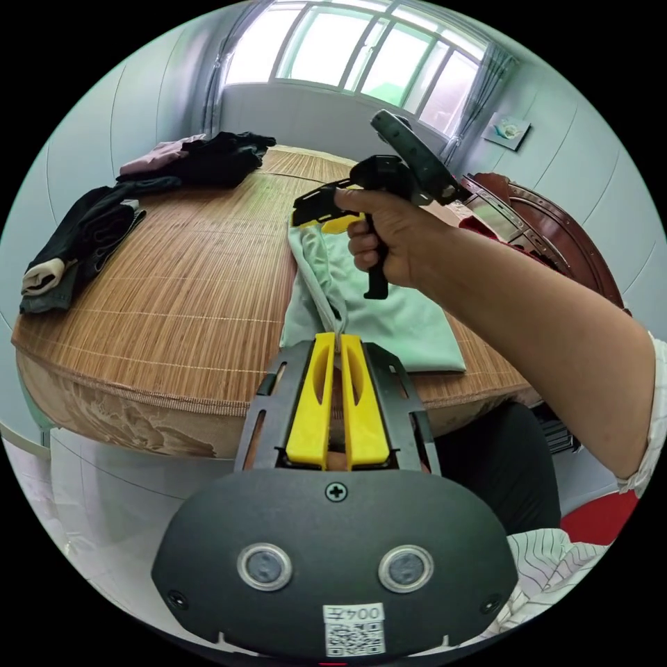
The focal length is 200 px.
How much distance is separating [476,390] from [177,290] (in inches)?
23.20

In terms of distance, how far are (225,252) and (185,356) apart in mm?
229

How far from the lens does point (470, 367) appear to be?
0.358m

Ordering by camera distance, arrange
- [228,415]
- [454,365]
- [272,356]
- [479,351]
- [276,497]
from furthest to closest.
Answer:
[479,351] > [454,365] > [272,356] > [228,415] > [276,497]

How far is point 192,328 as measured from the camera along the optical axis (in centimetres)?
24.0

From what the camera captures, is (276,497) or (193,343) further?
(193,343)

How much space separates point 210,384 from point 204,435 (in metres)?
0.077

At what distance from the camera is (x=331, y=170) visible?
877 mm

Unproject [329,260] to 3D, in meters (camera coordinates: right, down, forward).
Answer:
(-0.011, -0.154, 0.360)

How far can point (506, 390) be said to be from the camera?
362 millimetres

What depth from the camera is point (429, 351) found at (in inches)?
12.88

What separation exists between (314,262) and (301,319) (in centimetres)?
11.6

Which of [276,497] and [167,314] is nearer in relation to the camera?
[276,497]

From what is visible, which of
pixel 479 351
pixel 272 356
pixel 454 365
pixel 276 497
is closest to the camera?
pixel 276 497

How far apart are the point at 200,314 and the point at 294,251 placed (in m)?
0.201

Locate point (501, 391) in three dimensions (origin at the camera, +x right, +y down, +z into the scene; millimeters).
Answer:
(390, 121, 353)

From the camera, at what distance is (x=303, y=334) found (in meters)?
0.267

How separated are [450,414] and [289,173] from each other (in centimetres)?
104.4

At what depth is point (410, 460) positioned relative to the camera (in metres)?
0.058

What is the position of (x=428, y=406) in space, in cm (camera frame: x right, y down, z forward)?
(14.8, 10.5, 28.2)

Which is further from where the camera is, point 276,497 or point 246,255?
point 246,255

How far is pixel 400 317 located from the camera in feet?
1.155

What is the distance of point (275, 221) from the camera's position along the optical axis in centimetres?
43.4
